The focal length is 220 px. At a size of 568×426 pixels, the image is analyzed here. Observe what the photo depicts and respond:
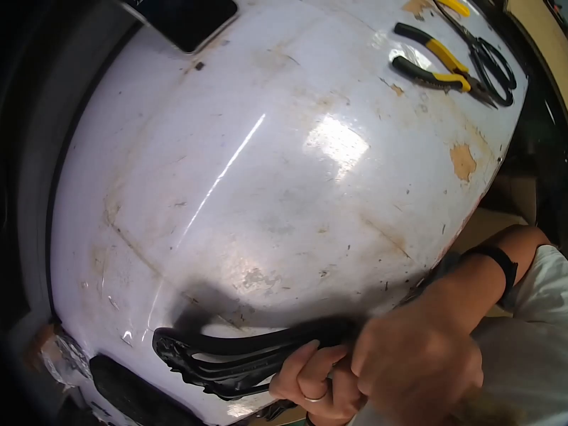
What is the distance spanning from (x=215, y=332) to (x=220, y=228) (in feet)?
0.413

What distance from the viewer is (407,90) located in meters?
0.161

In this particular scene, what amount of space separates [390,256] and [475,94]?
0.216m

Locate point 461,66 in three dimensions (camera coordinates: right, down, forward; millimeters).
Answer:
(185, -161, 136)

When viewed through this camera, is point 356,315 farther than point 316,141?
Yes

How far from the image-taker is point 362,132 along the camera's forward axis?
0.173 metres

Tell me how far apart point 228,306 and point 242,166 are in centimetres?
14.1

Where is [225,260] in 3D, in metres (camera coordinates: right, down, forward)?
(-0.055, 0.044, 0.199)

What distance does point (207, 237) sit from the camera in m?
0.196

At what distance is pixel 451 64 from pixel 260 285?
0.310 meters

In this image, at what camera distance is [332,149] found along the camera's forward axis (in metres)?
0.177

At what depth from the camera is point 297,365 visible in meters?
0.147

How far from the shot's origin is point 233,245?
0.644 feet

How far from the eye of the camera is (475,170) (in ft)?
0.561

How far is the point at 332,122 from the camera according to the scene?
172mm

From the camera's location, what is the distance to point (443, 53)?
0.448 feet

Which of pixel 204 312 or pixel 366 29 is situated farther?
pixel 204 312

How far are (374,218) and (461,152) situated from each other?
0.127 metres

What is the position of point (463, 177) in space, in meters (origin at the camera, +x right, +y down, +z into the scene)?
(0.189, -0.038, 0.174)

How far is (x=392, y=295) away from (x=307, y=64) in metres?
0.244

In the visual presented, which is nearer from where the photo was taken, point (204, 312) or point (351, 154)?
point (351, 154)
